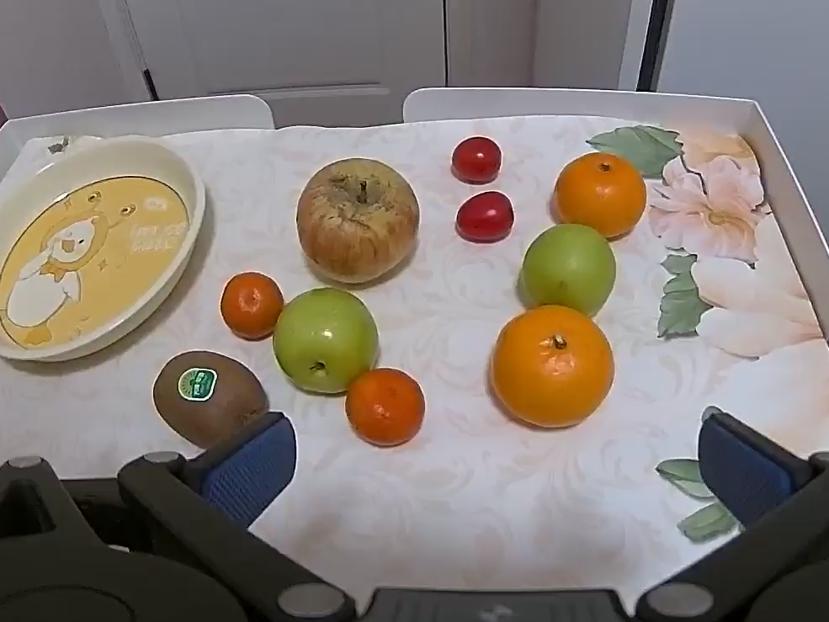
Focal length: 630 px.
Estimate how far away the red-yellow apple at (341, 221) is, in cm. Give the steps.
Physical size: about 6.9 cm
Opposite edges: (296, 221), (419, 221)
Size in pixels = 419 - 296 = 123 px
Depth = focal length * physical size / size in pixels = 630 * 6.9 / 123 = 35.3 cm
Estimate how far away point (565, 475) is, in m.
0.299
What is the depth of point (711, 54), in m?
0.500
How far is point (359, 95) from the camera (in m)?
1.452
